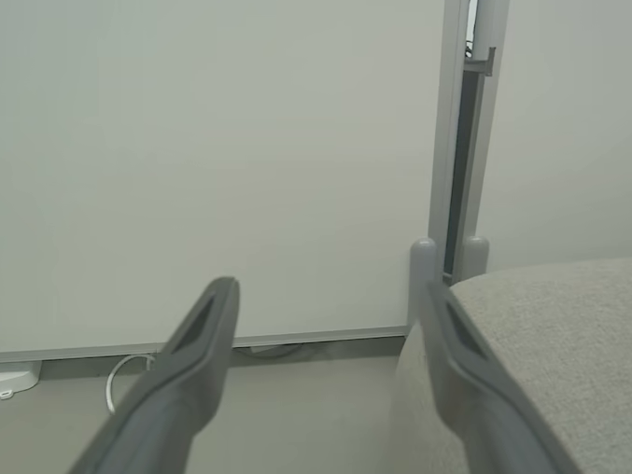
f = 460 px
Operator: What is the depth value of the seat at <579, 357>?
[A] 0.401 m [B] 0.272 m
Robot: [B] 0.272 m
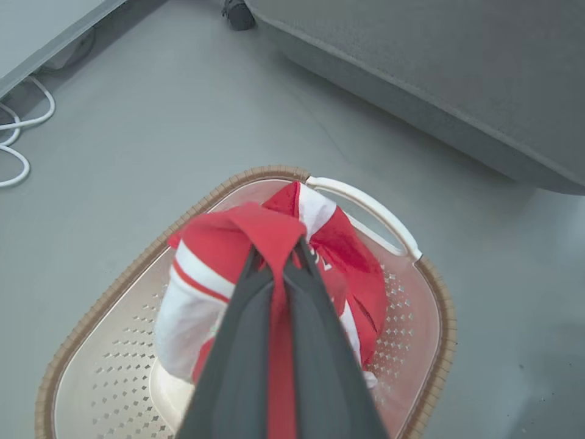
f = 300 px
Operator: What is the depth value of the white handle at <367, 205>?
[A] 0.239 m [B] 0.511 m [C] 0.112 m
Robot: [A] 0.239 m
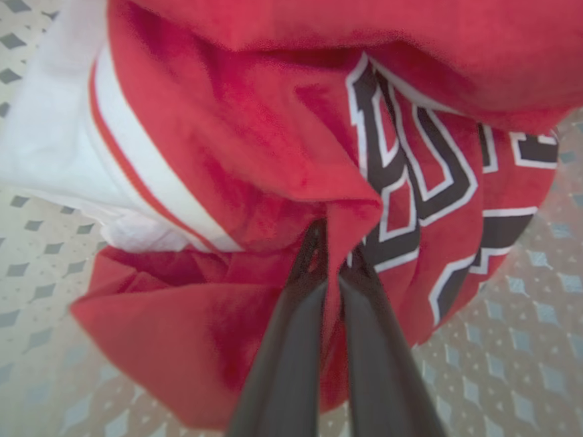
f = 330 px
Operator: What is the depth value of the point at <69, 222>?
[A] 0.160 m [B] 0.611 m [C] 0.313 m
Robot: [A] 0.160 m
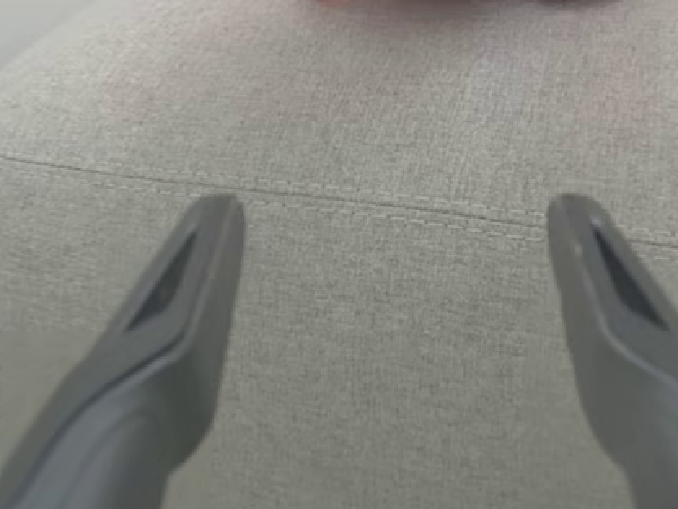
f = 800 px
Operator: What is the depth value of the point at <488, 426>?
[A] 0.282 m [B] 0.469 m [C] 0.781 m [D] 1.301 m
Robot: [A] 0.282 m
